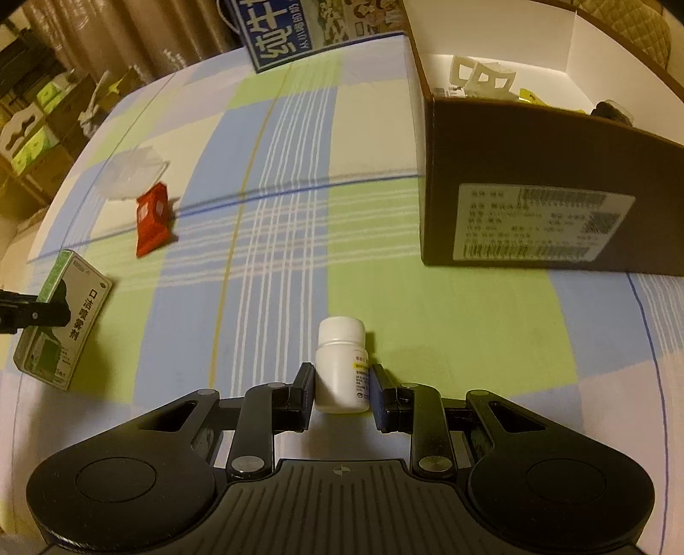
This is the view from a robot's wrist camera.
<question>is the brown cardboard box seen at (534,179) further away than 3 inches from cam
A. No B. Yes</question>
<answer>B. Yes</answer>
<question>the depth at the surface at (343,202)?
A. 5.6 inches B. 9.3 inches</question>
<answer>B. 9.3 inches</answer>
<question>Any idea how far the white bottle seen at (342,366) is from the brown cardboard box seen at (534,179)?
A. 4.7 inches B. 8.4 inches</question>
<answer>A. 4.7 inches</answer>
